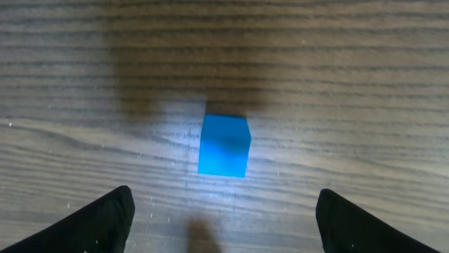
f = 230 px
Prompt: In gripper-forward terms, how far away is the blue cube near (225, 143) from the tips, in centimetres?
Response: 3.1

